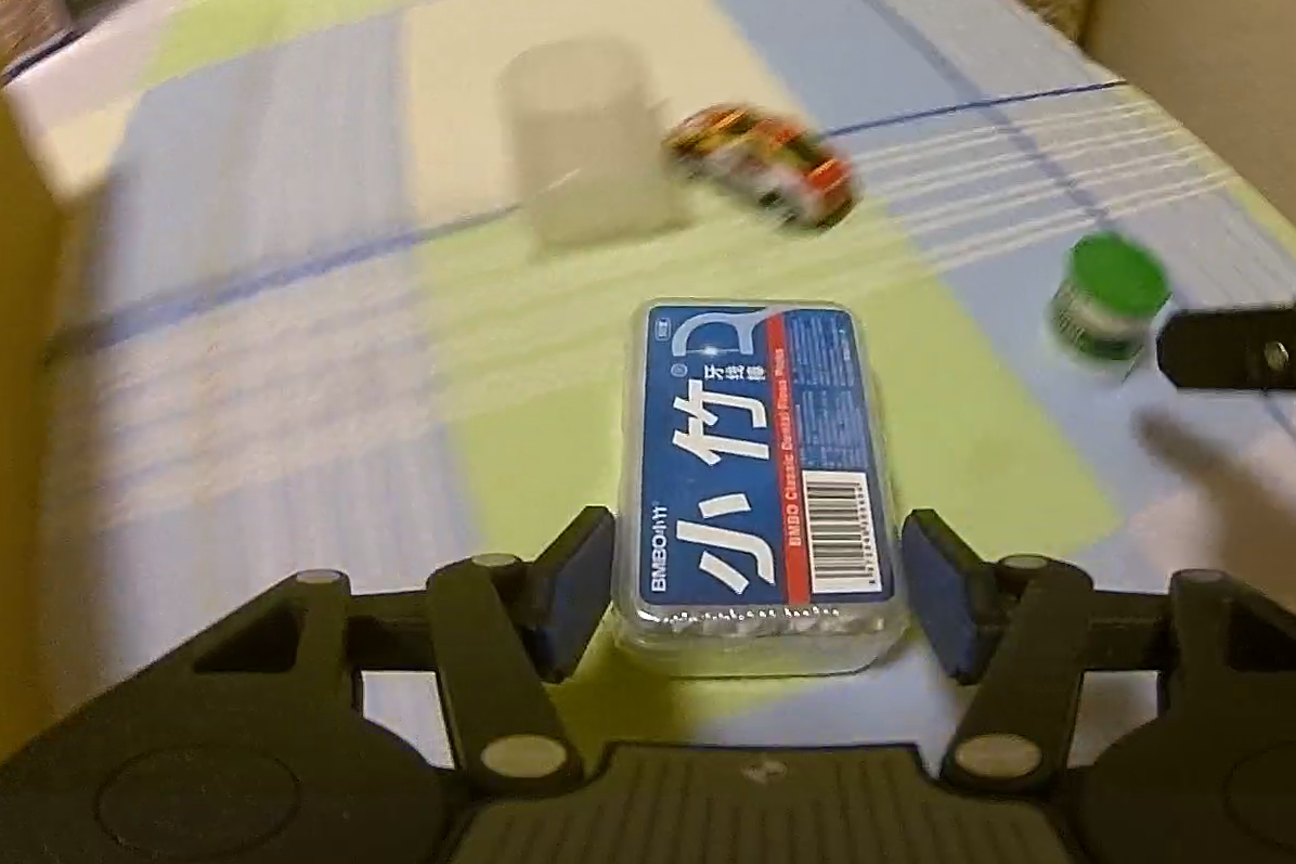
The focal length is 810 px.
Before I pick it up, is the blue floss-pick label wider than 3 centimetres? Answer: yep
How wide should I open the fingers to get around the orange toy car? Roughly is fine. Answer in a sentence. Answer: I'd say 3 centimetres.
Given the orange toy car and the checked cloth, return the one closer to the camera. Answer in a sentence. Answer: The orange toy car sits closer.
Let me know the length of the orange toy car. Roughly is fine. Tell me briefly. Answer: Best guess, 6 centimetres.
